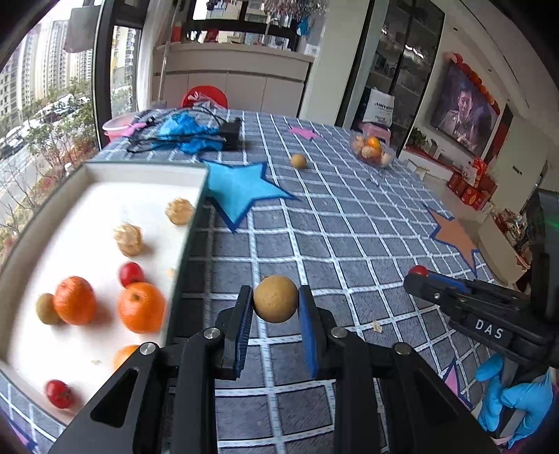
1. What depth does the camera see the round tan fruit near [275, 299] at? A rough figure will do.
around 11 centimetres
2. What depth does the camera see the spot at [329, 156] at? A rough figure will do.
around 43 centimetres
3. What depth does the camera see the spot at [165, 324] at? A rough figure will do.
around 11 centimetres
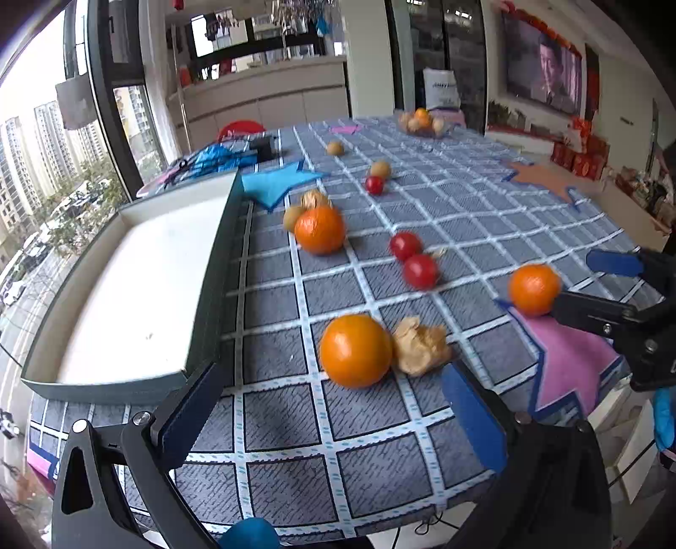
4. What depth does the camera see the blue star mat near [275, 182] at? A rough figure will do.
around 33 centimetres
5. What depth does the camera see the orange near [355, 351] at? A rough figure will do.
around 11 centimetres
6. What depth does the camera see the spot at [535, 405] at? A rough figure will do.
around 10 centimetres
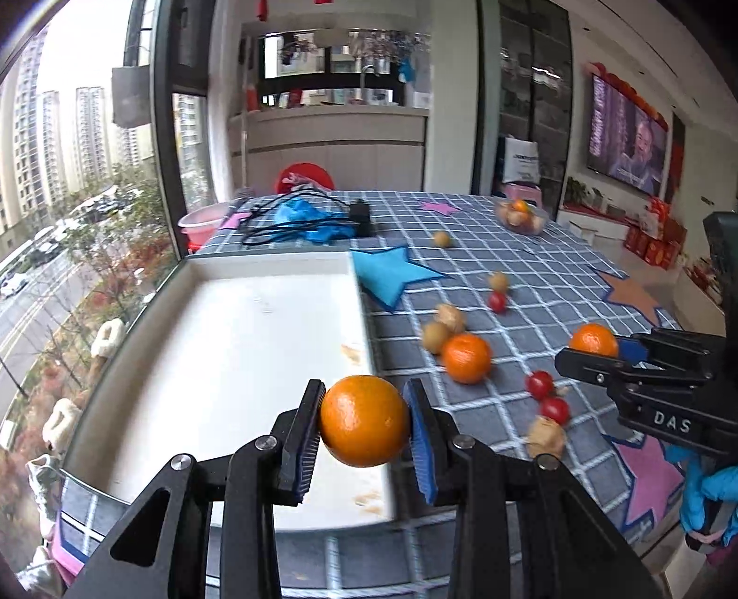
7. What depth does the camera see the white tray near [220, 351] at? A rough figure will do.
around 22 centimetres
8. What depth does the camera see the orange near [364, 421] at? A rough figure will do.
around 9 centimetres
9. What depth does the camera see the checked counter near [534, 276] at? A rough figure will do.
around 36 centimetres
